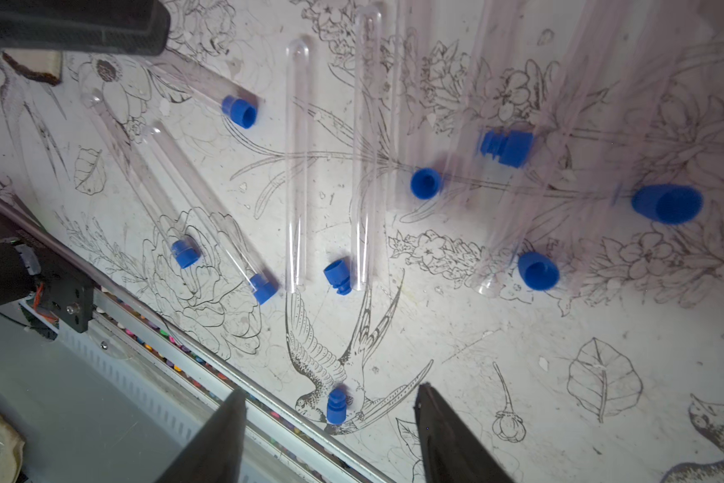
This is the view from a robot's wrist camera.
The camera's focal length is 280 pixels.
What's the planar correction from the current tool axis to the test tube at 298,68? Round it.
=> The gripper should go 0.02 m to the left and 0.10 m up.
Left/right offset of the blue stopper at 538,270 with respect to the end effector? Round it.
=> Approximately 0.10 m to the right.
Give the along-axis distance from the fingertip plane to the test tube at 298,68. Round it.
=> Roughly 0.14 m ahead of the tips.
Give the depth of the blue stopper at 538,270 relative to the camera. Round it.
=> Depth: 0.14 m.
